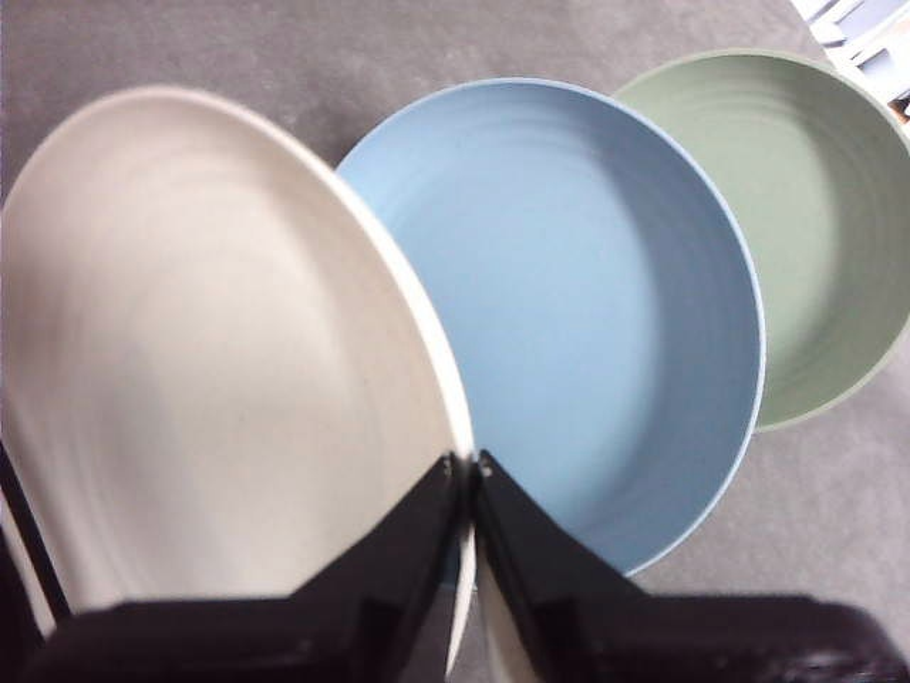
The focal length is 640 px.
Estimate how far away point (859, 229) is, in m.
0.328
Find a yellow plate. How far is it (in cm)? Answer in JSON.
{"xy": [215, 357], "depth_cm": 18.6}
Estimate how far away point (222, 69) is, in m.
0.384
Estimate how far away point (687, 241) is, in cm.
23.1
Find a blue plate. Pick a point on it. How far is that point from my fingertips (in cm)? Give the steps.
Where the fingertips would meet: at (465, 472), depth ≈ 13.3 cm
Blue plate: at (597, 315), depth ≈ 25.9 cm
Ahead = object depth - fingertip depth = 25.9 - 13.3 = 12.6 cm
Right of the fingertips ≈ 5.3 cm
Down from the fingertips ≈ -3.8 cm
Total distance = sqrt(ahead^2 + right^2 + down^2) = sqrt(12.6^2 + 5.3^2 + (-3.8)^2) = 14.2 cm
